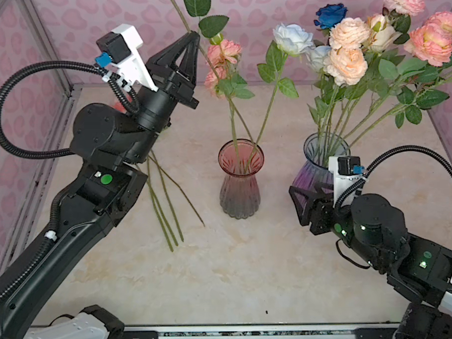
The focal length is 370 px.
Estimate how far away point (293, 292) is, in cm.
82.6
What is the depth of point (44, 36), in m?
1.093
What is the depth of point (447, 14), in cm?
65.5
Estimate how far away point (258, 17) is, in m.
1.081
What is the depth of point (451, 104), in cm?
112.6
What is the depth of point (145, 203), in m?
0.956
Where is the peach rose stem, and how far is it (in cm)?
(346, 65), 66.6 cm
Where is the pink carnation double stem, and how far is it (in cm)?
(401, 0), 67.6 cm
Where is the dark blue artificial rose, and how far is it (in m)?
(327, 16), 0.761 m
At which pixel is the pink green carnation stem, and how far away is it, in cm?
(437, 42), 60.5 cm
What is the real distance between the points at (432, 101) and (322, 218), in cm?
29.1
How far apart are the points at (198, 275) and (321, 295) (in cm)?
27.9
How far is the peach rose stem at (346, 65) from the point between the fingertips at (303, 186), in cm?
25.3
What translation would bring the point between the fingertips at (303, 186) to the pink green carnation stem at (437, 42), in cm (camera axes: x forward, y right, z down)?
-14.1, 18.9, -26.1
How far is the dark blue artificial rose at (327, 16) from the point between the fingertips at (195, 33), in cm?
34.2
